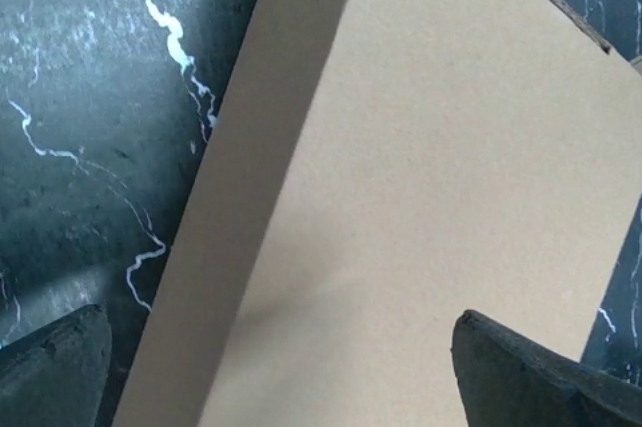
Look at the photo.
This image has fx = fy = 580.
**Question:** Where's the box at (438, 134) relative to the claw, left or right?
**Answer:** Right

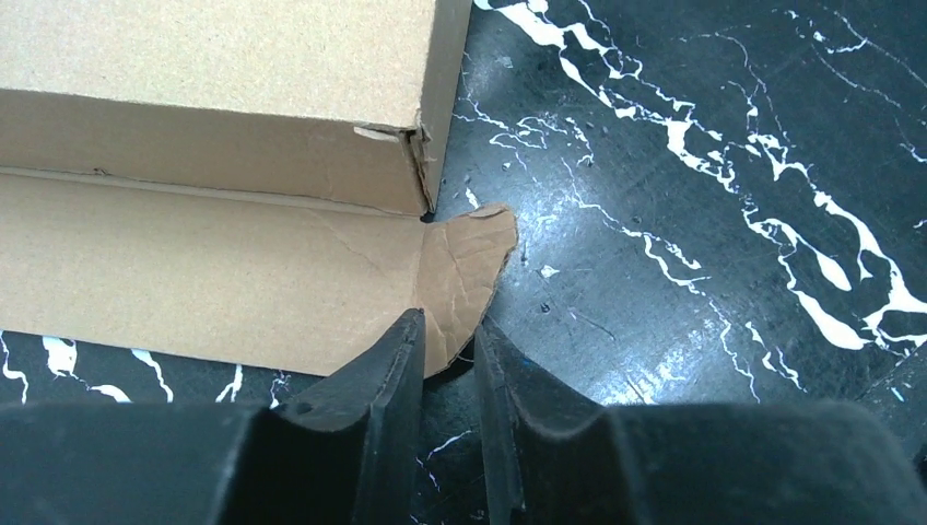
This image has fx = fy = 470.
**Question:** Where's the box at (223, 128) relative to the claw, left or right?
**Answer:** Left

